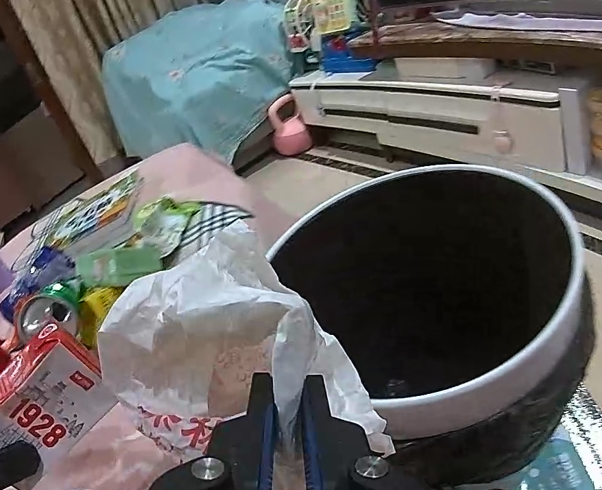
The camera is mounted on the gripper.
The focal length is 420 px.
What's the camera depth reading for the surface at (287, 161)?
183.2cm.
What's nearer the camera in this picture, the crumpled white plastic bag near (205, 335) or the bin near (513, 383)?
The nearer one is the crumpled white plastic bag.
Out of the surface at (441, 27) and the surface at (237, 74), which one is the farther away?
The surface at (237, 74) is the farther one.
Which is farther out, the surface at (444, 77) or the surface at (42, 200)?
The surface at (42, 200) is farther.
What's the 3D distance the surface at (441, 27) to the crumpled white plastic bag near (205, 335)?
Estimated: 121.7cm.
Please report the distance between the lens and the surface at (57, 90).
Maybe 205.4cm.
How much distance lies between the bin near (513, 383) and the surface at (237, 74), point to point?
roughly 171.3cm
